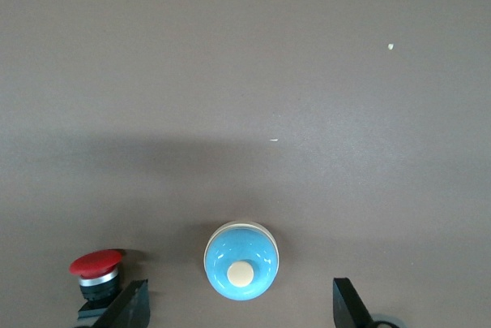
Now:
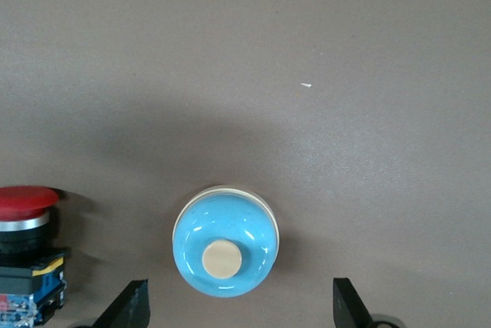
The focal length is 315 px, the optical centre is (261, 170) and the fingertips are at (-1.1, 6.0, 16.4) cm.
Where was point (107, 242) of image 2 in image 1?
[159, 278]
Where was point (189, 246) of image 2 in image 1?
[217, 269]
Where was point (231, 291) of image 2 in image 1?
[252, 294]
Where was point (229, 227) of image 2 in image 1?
[241, 251]
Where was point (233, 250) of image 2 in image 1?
[247, 266]
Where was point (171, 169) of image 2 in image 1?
[193, 218]
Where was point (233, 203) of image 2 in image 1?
[240, 234]
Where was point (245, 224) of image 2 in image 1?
[251, 247]
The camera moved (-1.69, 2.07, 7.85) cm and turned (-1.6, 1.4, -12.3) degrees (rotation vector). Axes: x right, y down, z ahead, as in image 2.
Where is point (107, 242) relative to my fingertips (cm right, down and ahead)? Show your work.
Same point in image 1: (159, 278)
Lens distortion: small
Corrected for the turn = (159, 278) rotated by (1.6, -1.4, 12.3) degrees = (132, 244)
Disparity in x = 132 - 107 = 25 px
Pixels from centre = 132 - 261 = -129 px
Depth = (focal length · move right - pixels from centre · move ahead) / disparity = (315 · (-1.69) - (-129) · 7.85) / 25 = (-532.35 - (-1012.65)) / 25 = 480.3 / 25 = 19.2 cm
Right of the camera = (x - centre x) · depth / focal length = (107 - 261) · 19.2 / 315 = -9.4 cm
Down from the camera = (y - centre y) · depth / focal length = (242 - 170) · 19.2 / 315 = 4.4 cm
From the fingertips = (right, down, depth) - fingertips = (-9.4, 4.4, 19.2) - (-1.1, 6.0, 16.4) = (-8.3, -1.6, 2.8) cm
If I closed now, would that point be between the fingertips? no
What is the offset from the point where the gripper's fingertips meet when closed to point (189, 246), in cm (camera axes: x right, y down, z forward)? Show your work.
Same point in image 1: (217, 269)
Lens distortion: small
Corrected for the turn = (217, 269) rotated by (1.6, -1.4, 12.3) degrees = (190, 248)
Disparity in y = 248 - 246 = 2 px, too small to triangulate
Estimated depth ≈ 16.5 cm
Right of the camera = (x - centre x) · depth / focal length = (189 - 261) · 16.5 / 315 = -3.8 cm
Down from the camera = (y - centre y) · depth / focal length = (246 - 170) · 16.5 / 315 = 4.0 cm
From the fingertips = (right, down, depth) - fingertips = (-3.8, 4.0, 16.5) - (-1.1, 6.0, 16.4) = (-2.7, -2.0, 0.1) cm
If I closed now, would that point be between the fingertips? no
